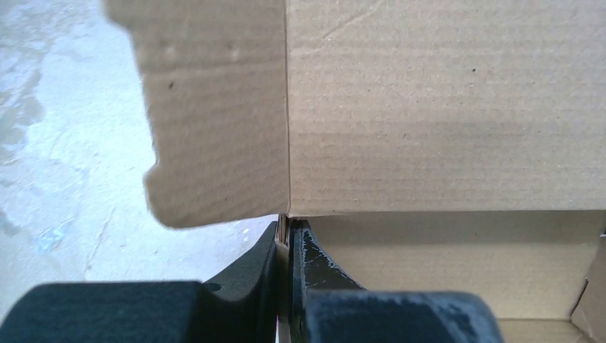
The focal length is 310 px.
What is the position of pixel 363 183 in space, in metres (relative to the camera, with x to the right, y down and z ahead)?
(0.018, 0.003, 0.102)

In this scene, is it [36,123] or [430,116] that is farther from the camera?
[36,123]

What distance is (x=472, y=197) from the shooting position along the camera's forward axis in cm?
10.2

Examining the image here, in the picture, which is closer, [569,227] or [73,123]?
[569,227]

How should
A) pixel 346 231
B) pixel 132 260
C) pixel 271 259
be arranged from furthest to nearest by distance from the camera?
pixel 132 260 > pixel 346 231 > pixel 271 259

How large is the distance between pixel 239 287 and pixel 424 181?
66 mm

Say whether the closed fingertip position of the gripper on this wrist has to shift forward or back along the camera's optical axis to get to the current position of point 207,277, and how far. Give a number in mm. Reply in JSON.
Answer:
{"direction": "forward", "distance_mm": 42}

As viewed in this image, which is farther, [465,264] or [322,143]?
[465,264]

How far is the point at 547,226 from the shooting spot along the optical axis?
16.8cm

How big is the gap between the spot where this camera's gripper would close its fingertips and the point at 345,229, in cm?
3.2

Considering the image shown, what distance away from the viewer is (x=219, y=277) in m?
0.081

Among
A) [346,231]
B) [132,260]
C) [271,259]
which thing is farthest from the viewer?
[132,260]

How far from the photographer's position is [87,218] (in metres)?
0.193

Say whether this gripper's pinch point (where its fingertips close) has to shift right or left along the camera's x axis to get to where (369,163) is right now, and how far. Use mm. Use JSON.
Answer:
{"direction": "right", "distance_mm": 28}

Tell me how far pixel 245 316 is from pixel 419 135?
0.259 ft

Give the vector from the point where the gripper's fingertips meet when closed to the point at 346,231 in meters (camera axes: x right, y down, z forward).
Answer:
(0.029, 0.006, 0.014)

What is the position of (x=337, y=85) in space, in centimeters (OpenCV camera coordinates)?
(1.0, -2.9, 9.9)

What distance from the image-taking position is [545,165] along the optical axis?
0.102m

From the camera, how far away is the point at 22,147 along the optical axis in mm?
195

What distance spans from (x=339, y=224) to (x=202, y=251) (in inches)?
3.56

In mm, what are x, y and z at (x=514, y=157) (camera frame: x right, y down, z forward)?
(69, -6, 101)

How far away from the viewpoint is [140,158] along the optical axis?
195 millimetres

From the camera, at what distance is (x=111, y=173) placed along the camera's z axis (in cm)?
19.4

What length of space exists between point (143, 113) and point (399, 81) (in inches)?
6.63

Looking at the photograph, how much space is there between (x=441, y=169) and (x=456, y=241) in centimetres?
8.6

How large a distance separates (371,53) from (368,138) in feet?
0.089

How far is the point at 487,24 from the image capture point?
0.308 feet
